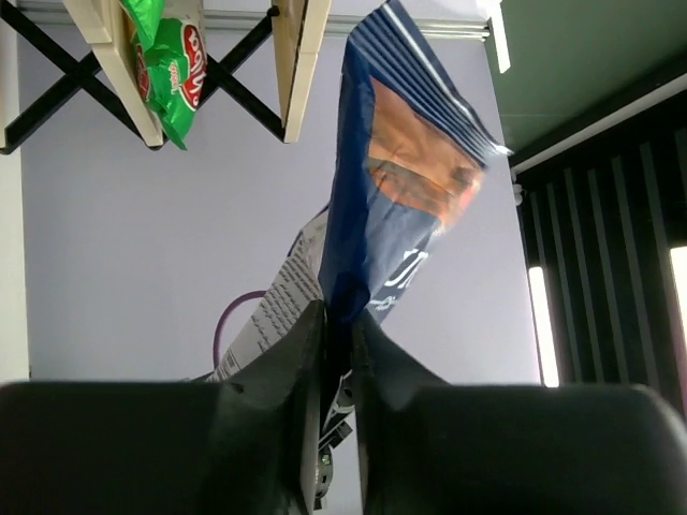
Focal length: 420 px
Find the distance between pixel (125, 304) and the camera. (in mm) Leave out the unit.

751

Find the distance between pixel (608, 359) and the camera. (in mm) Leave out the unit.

2100

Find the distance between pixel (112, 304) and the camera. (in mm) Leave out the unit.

747

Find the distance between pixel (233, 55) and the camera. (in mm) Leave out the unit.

683

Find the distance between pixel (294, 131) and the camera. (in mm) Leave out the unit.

629

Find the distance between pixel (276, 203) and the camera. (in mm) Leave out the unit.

829

